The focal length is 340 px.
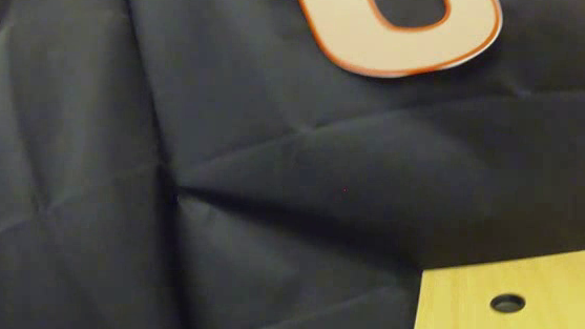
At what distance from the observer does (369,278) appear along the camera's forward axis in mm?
629

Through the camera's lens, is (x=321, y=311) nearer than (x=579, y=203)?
No

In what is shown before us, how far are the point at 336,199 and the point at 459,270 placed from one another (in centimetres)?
29.1

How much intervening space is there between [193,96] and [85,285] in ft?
1.45

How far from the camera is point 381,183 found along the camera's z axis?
0.56m

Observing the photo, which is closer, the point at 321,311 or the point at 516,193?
the point at 516,193

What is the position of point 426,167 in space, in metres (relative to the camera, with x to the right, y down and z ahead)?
(0.217, -0.003, 0.523)

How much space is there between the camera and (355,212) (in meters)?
0.59

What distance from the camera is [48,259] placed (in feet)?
1.43

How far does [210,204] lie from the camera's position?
67.7cm

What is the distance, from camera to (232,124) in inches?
24.75

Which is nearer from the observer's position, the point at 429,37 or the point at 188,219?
the point at 429,37

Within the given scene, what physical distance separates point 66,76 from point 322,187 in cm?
55.5

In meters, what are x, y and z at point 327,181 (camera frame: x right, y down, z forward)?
(0.061, 0.033, 0.596)

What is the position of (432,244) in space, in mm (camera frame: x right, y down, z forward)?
(255, 155, 559)

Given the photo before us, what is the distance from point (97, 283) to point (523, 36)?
83.3 cm

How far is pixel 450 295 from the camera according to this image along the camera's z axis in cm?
49.7

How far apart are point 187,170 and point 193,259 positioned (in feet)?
0.69

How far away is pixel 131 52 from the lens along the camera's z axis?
627 millimetres

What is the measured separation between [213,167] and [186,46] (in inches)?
11.38

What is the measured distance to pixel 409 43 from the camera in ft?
1.53
